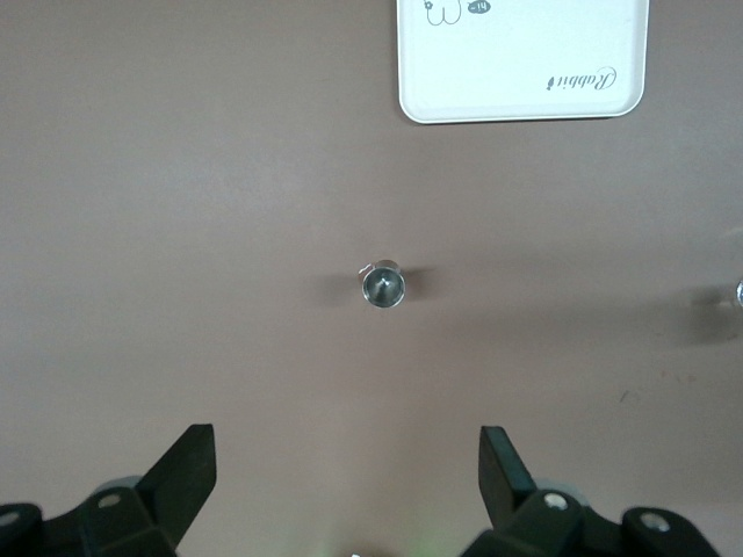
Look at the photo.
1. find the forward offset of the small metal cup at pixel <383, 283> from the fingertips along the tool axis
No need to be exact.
17 inches.
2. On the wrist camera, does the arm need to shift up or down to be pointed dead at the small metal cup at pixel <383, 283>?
Up, in the camera frame.
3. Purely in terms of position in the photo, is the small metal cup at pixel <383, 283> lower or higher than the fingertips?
In the photo, the small metal cup at pixel <383, 283> appears higher than the fingertips.
